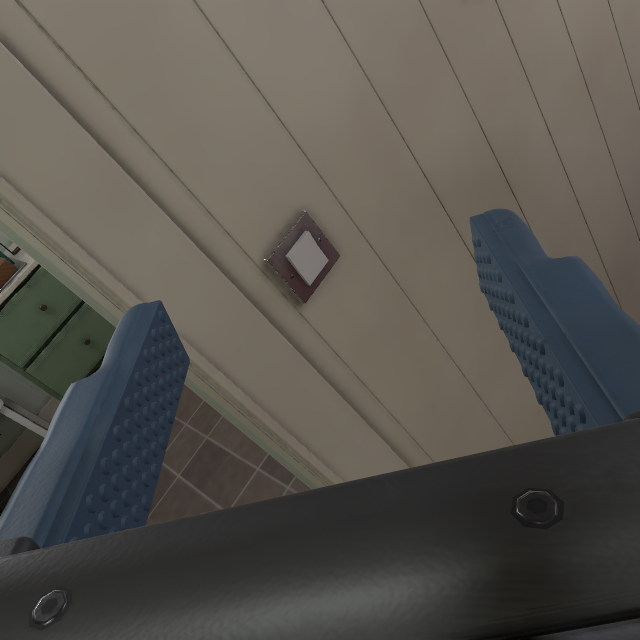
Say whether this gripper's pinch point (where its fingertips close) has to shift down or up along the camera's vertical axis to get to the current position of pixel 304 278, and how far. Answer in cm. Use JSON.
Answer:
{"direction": "up", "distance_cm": 4.6}

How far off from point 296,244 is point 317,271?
5.2 centimetres

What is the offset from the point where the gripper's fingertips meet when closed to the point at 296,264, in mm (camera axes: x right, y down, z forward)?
(-29, -62, 605)

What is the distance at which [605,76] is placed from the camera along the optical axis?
118.2 cm

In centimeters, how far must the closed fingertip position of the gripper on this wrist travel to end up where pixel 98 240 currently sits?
50.1

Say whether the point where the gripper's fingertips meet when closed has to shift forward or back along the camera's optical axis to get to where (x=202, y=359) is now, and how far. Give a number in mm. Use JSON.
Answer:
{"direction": "forward", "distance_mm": 534}

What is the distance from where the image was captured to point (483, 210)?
1006mm

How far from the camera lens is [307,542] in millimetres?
61

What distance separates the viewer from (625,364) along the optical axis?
0.087 metres

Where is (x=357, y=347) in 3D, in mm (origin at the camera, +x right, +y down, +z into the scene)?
(54, 39, 872)

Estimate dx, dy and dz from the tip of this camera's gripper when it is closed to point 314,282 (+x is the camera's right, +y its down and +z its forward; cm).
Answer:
(-0.7, -4.2, 63.7)

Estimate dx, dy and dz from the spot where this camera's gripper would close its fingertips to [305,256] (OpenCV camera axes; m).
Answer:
(-0.018, -0.073, 0.612)

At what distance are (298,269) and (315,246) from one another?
0.126ft

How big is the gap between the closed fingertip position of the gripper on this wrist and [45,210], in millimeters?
492

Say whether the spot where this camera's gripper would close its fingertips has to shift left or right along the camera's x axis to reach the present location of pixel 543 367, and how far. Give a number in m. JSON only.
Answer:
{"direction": "right", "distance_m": 0.037}

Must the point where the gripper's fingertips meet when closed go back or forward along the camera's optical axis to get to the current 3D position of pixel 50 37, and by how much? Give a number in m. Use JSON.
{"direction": "forward", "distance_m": 0.408}

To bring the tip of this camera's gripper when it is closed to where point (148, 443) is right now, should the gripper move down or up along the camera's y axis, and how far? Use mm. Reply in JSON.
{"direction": "down", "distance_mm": 32}

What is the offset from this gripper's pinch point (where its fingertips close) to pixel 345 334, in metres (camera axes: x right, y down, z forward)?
(0.036, 0.027, 0.700)

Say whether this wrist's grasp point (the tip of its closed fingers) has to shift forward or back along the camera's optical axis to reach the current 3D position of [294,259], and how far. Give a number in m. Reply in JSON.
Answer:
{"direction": "forward", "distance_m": 0.599}
